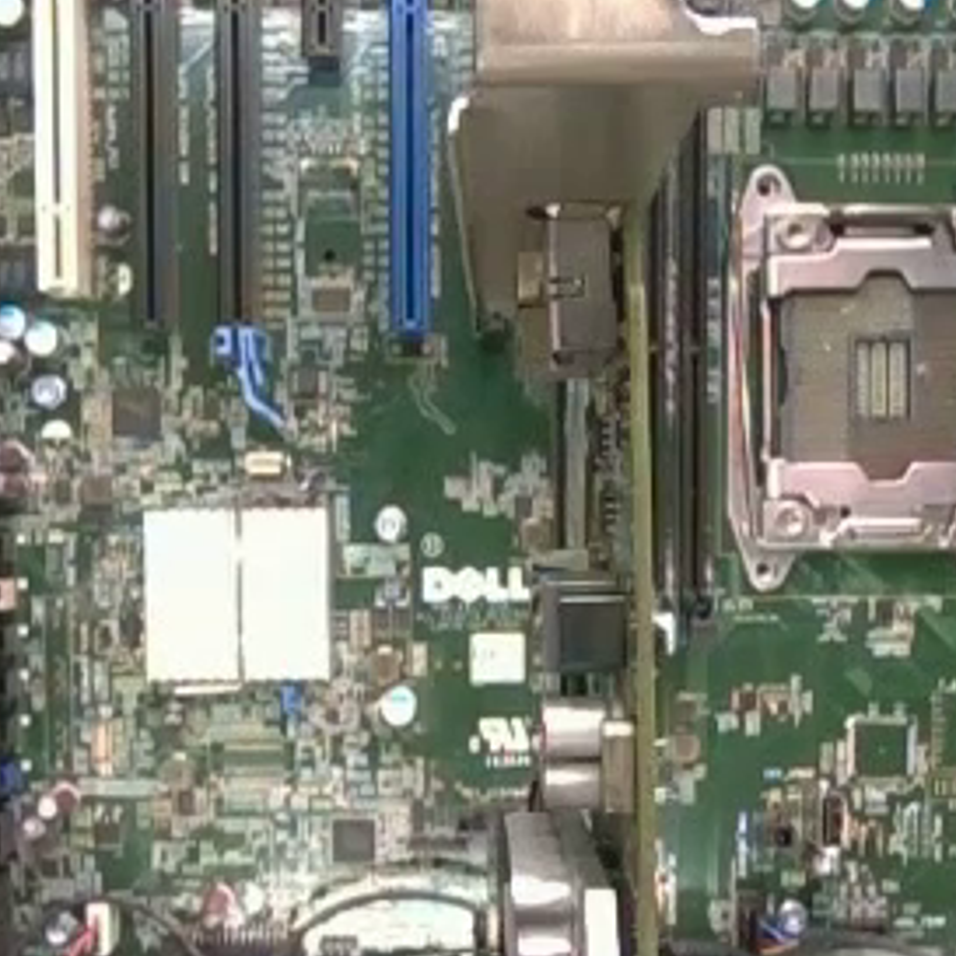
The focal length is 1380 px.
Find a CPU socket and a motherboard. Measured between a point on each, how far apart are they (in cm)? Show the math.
CPU socket: at (880, 351), depth ≈ 33.8 cm
Motherboard: at (320, 485), depth ≈ 33.7 cm
Gap across the image ≈ 14.1 cm
Depth gap = 33.8 − 33.7 = 0.1 cm
Distance = √(gap across the image² + depth gap²) = √(14.1² + 0.1²) = 14.1 cm
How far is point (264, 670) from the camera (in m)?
0.334
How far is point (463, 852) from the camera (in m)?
0.345
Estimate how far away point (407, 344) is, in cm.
33.7
